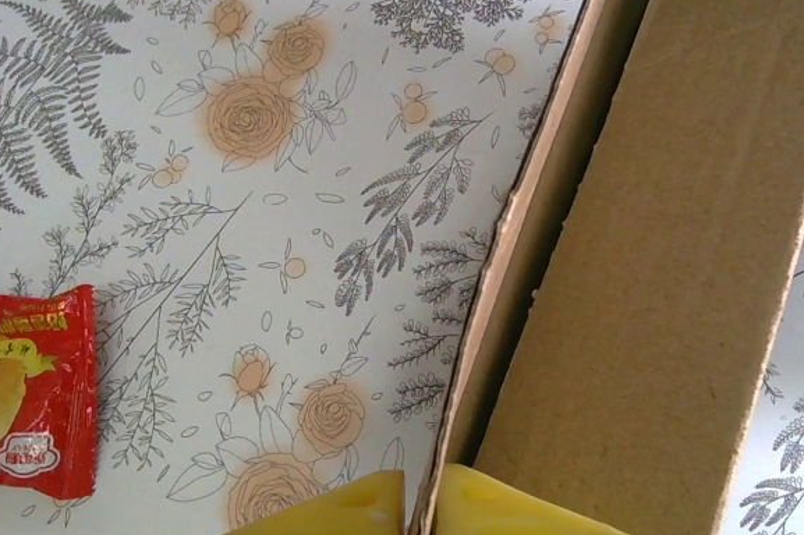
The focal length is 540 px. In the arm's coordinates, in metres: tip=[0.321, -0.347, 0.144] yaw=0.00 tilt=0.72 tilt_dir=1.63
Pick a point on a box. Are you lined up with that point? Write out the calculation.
Box: at (659, 284)
Going straight down, the gripper lands at: (434, 466)
Offset right in the picture ~ 0.045 m
Offset up in the picture ~ 0.036 m
Picture right, in the arm's axes = (cos(yaw), sin(yaw)) = (cos(0.00), sin(0.00)) = (1.000, 0.000)
Picture up, in the arm's axes = (-sin(yaw), cos(yaw)) = (0.000, 1.000)
Move = offset right * picture right + offset up * picture up = 0.045 * (1.000, 0.000) + 0.036 * (0.000, 1.000) = (0.045, 0.036) m
New position = tip + move = (0.321, -0.347) + (0.045, 0.036) = (0.366, -0.311) m
Length of the move = sqrt(0.045**2 + 0.036**2) = 0.058 m
Lined up (within 0.02 m)? 0.058 >= 0.02, so no
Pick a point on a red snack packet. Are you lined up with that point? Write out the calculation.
Red snack packet: at (28, 385)
Going straight down, the gripper lands at: (434, 466)
Offset right in the picture ~ -0.161 m
Offset up in the picture ~ 0.032 m
Picture right, in the arm's axes = (cos(yaw), sin(yaw)) = (cos(0.00), sin(0.00)) = (1.000, 0.000)
Picture up, in the arm's axes = (-sin(yaw), cos(yaw)) = (0.000, 1.000)
Move = offset right * picture right + offset up * picture up = -0.161 * (1.000, 0.000) + 0.032 * (0.000, 1.000) = (-0.161, 0.032) m
New position = tip + move = (0.321, -0.347) + (-0.161, 0.032) = (0.160, -0.315) m
Length of the move = sqrt((-0.161)**2 + 0.032**2) = 0.164 m
Lined up (within 0.02 m)? 0.164 >= 0.02, so no
